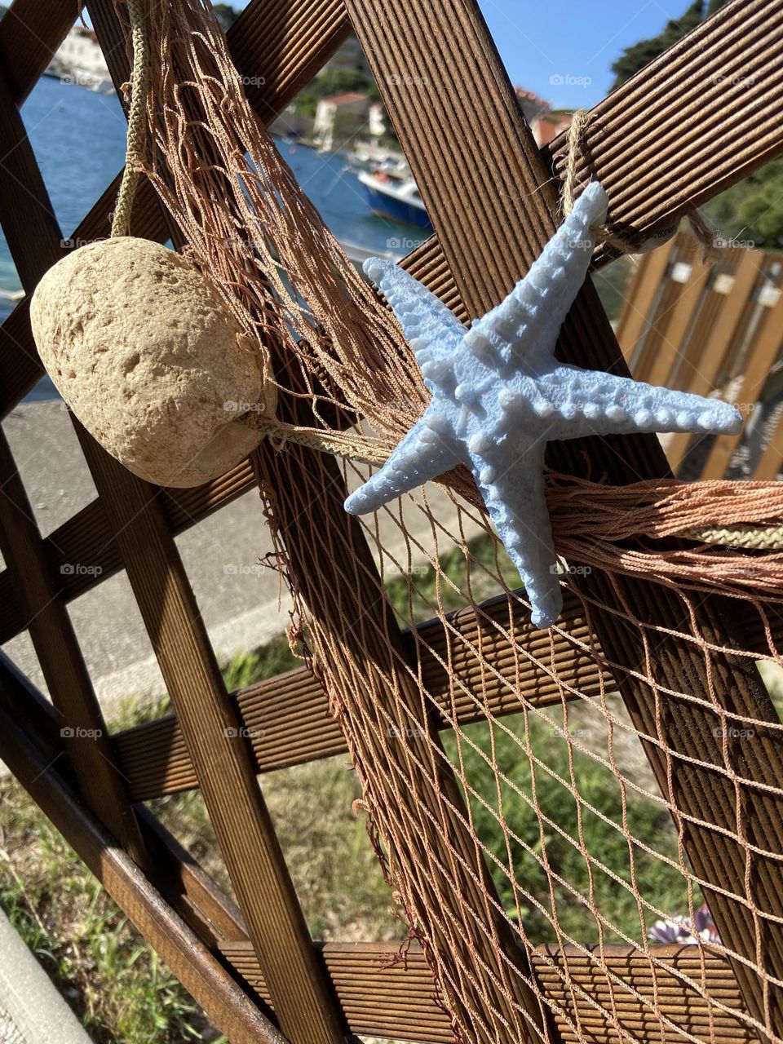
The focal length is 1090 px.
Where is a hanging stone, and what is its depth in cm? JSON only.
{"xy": [149, 359], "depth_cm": 36.0}
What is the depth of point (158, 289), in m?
0.36
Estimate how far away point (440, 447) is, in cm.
32.3
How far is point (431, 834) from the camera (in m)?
0.40
